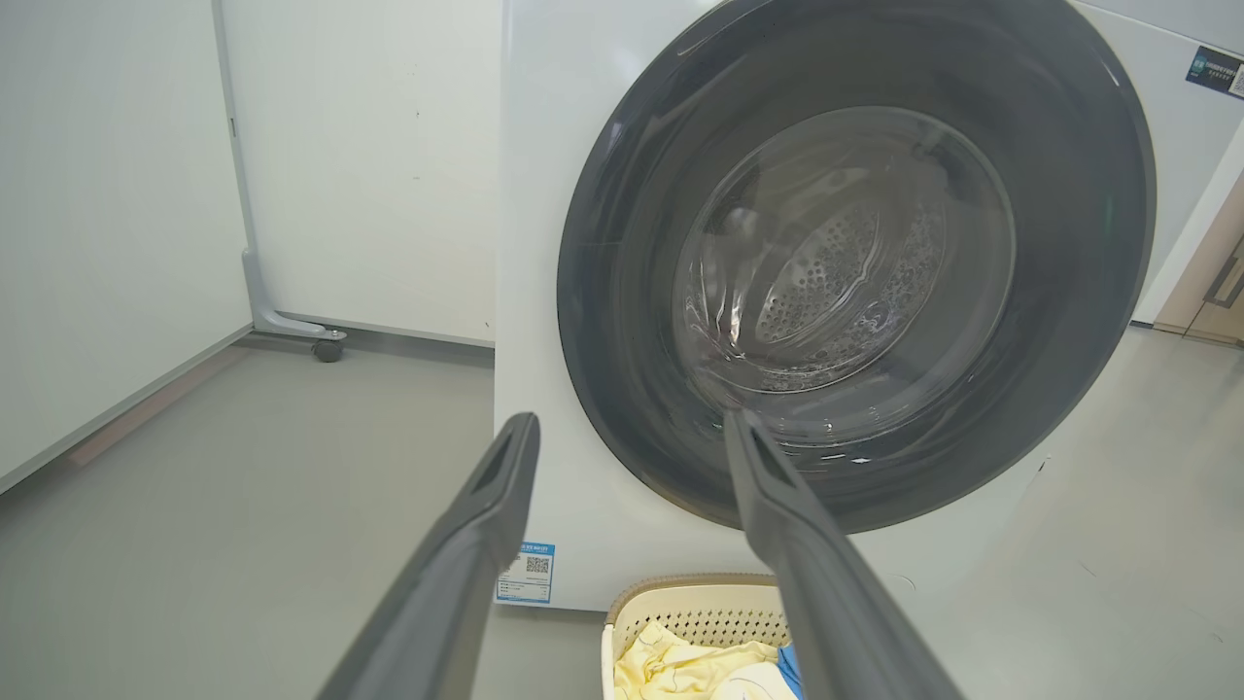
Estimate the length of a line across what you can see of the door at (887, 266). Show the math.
True size ≈ 39.6 cm
Edges: (558, 266), (1146, 266)
Apparent size = 1146 − 558 = 588 px
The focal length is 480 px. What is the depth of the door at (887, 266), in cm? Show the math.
Distance from the camera = focal length × true size / apparent size = 480 × 39.6 / 588 = 32.3 cm
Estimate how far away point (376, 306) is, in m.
0.991
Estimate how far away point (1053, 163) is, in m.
0.306
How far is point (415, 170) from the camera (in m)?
0.867
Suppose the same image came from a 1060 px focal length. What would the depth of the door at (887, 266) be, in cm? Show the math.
Distance from the camera = focal length × true size / apparent size = 1060 × 39.6 / 588 = 71.4 cm
